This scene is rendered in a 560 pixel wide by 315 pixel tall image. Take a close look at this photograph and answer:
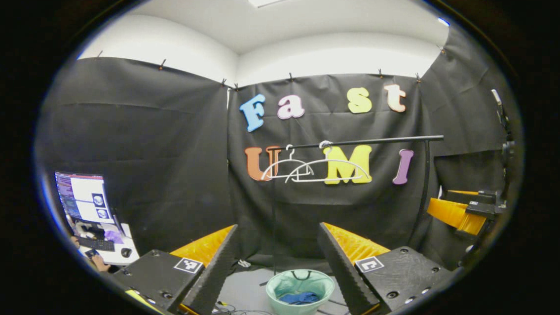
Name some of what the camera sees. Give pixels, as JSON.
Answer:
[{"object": "laundry hamper", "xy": [272, 293]}, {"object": "blue garment", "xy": [300, 298]}, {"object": "rail", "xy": [375, 140]}]

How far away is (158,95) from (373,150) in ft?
4.819

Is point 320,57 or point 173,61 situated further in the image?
point 320,57

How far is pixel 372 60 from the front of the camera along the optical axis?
40.53 inches

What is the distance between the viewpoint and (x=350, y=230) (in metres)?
0.914

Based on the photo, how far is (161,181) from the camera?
2.425 feet

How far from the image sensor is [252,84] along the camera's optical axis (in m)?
1.271

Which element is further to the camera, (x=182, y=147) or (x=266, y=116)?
(x=266, y=116)

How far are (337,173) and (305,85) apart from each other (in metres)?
0.788

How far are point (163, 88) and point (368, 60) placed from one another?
1731 mm

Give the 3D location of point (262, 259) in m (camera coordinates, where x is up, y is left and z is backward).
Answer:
(-1.011, 0.157, -1.106)

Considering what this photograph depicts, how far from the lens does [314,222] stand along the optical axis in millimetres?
995

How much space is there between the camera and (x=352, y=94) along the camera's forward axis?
97.5 centimetres

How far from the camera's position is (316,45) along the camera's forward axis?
4.574ft

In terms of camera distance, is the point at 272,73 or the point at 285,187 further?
the point at 272,73

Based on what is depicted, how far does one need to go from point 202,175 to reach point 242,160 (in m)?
0.352

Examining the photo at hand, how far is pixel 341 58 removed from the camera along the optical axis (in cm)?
124.3

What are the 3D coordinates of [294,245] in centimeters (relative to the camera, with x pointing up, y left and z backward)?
(-76.6, -10.9, -103.4)
